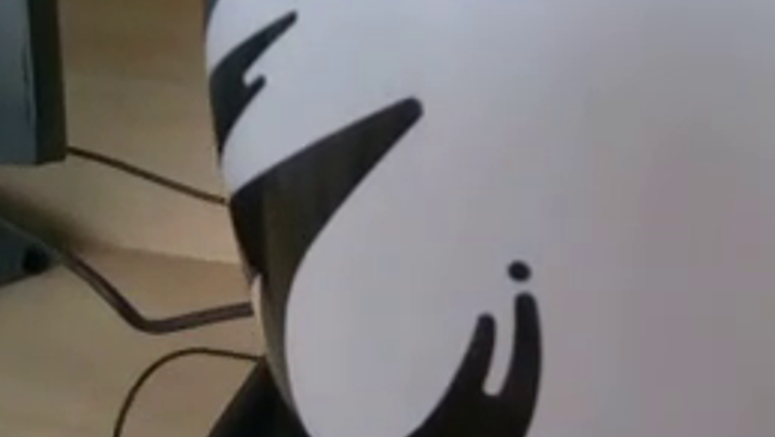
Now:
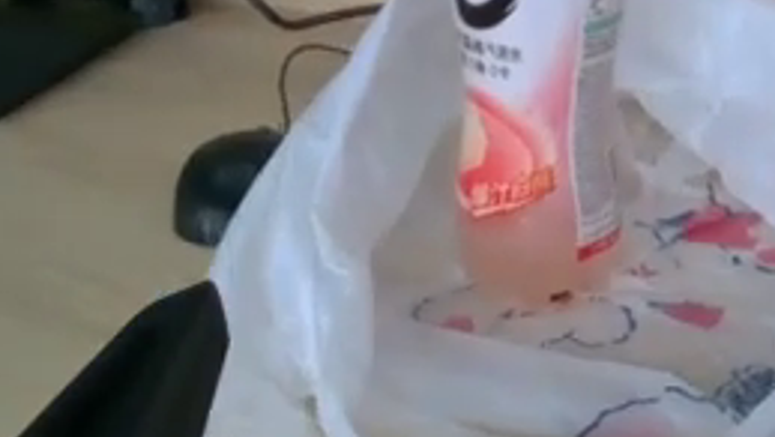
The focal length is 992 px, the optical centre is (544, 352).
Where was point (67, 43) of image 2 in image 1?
out of view
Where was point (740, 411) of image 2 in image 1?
out of view
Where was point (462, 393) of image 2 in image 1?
out of view
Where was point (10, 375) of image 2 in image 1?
out of view
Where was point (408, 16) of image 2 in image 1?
out of view
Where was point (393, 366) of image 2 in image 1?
out of view
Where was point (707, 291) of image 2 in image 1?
out of view
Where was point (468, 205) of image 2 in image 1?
out of view
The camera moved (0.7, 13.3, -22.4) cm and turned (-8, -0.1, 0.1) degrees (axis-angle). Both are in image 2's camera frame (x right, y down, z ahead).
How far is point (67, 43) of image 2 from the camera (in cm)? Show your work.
In image 1: out of view, so can't triangulate
Estimated depth ≈ 62.9 cm
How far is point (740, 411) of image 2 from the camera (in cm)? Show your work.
In image 1: out of view, so can't triangulate
Estimated depth ≈ 34.0 cm
